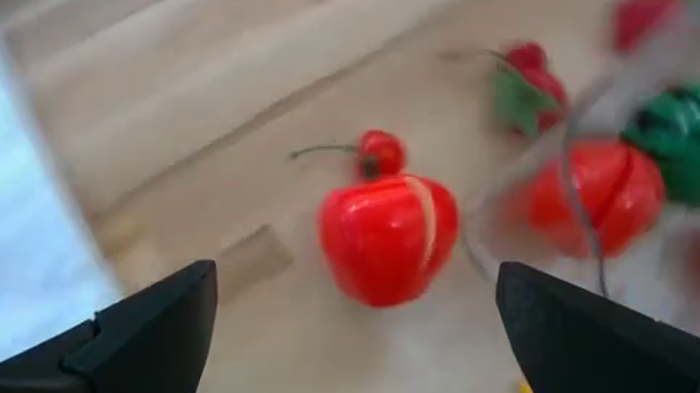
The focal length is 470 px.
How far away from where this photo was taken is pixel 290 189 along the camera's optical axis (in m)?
0.232

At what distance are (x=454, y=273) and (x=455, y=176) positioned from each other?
0.050 m

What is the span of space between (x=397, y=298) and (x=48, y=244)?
155mm

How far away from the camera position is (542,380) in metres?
0.092

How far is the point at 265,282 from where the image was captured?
221 millimetres

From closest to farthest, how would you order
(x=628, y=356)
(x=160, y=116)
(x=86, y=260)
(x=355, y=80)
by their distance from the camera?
(x=628, y=356)
(x=86, y=260)
(x=160, y=116)
(x=355, y=80)

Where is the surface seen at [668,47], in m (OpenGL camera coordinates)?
(0.186, 0.088, -0.287)

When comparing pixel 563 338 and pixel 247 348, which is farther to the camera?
pixel 247 348

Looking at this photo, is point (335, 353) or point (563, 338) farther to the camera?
point (335, 353)

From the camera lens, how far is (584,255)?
23.7 centimetres

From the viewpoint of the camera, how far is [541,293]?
0.092 meters

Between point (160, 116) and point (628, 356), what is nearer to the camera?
point (628, 356)

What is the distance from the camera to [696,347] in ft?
0.228

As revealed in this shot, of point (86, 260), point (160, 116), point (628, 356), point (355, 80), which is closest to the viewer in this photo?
point (628, 356)

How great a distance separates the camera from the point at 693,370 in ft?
0.208

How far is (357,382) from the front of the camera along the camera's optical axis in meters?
0.219

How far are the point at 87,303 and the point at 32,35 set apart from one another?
0.140 metres

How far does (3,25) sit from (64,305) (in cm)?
14.7

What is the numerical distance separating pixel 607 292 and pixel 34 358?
259mm

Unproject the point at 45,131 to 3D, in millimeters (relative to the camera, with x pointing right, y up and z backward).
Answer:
(-149, 32, -218)

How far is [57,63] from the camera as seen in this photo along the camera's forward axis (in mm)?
225

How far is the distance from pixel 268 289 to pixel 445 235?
0.086 meters

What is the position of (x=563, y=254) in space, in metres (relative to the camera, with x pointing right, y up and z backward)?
(0.109, -0.030, -0.248)
